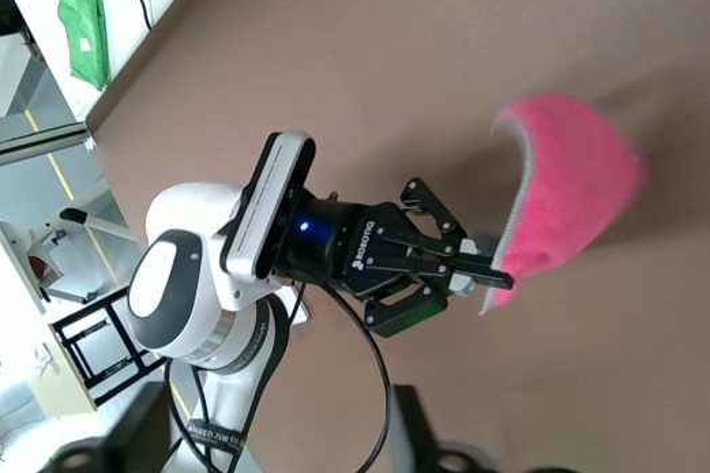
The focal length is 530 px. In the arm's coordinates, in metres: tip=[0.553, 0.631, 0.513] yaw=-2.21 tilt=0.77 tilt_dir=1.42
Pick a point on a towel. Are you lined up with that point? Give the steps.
Towel: pixel (568, 191)
Spot straight below the gripper: (602, 133)
Gap right in the image ≈ -0.001 m
Gap up in the image ≈ -0.028 m
Image right, in the arm's axes = (cos(yaw), sin(yaw)) = (cos(-2.21), sin(-2.21)) = (-0.597, -0.803)
Image up, in the arm's axes = (-sin(yaw), cos(yaw)) = (0.803, -0.597)
Move = gap right × image right + gap up × image up = -0.001 × (-0.597, -0.803) + (-0.028) × (0.803, -0.597) = (-0.022, 0.018) m
Goal = tip + move = (0.553, 0.631) + (-0.022, 0.018) = (0.531, 0.649) m
Length of the move = √((-0.022)² + 0.018²) = 0.028 m
Lined up (within 0.02 m)? 0.028 ≥ 0.02, so no
